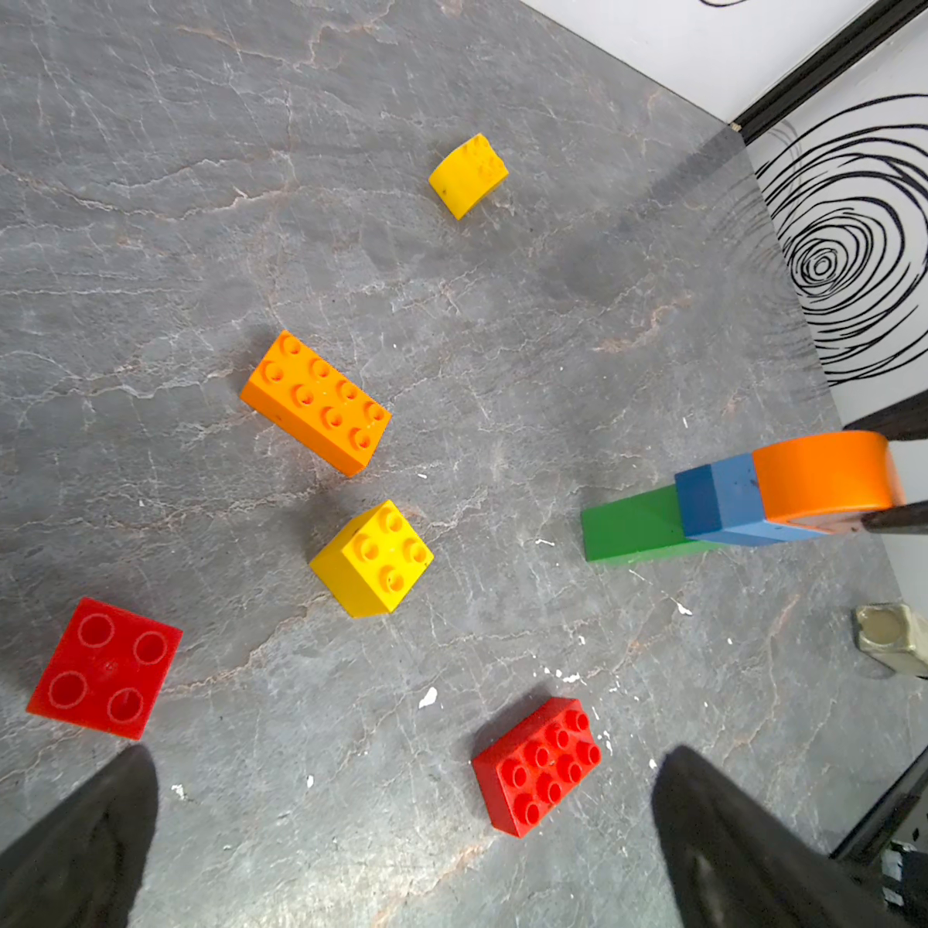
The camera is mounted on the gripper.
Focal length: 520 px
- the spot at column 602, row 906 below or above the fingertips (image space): Below.
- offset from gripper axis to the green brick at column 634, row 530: Right by 12.9 cm and down by 7.5 cm.
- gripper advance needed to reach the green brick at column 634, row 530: 18.9 cm.
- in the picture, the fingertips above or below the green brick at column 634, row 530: Below.
